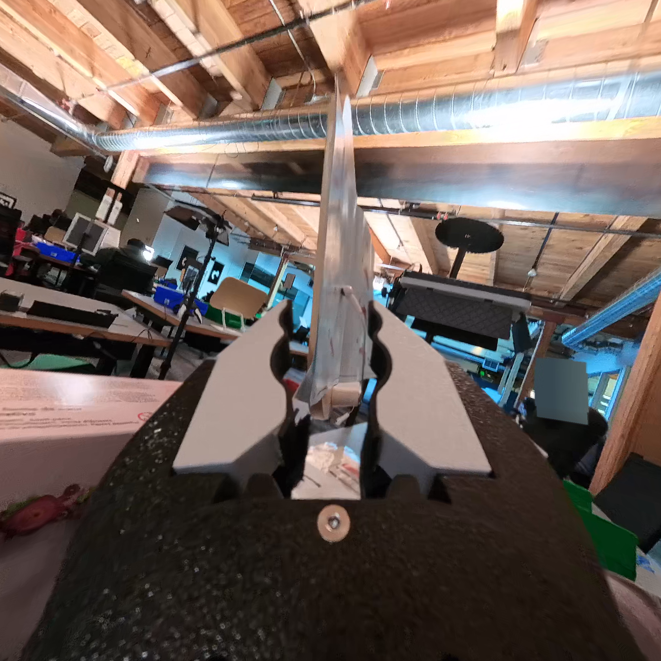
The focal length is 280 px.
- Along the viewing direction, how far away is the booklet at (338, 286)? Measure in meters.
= 0.166
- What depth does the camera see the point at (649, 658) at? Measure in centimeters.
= 24.2
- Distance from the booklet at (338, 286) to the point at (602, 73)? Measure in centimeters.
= 225.5
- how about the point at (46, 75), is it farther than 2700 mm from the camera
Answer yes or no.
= Yes
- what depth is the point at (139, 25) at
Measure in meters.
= 2.996
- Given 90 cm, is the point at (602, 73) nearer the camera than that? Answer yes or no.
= No
